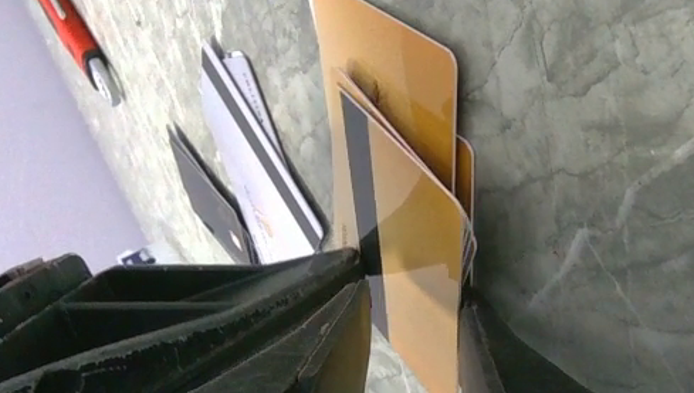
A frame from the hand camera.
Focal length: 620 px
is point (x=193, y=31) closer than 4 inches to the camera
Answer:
No.
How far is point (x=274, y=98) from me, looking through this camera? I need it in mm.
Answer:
208 millimeters.
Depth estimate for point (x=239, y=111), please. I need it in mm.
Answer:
234 millimeters.
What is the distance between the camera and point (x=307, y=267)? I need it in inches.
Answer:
6.9 inches.
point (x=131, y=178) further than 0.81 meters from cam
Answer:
No.
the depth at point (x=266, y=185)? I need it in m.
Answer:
0.247 meters.
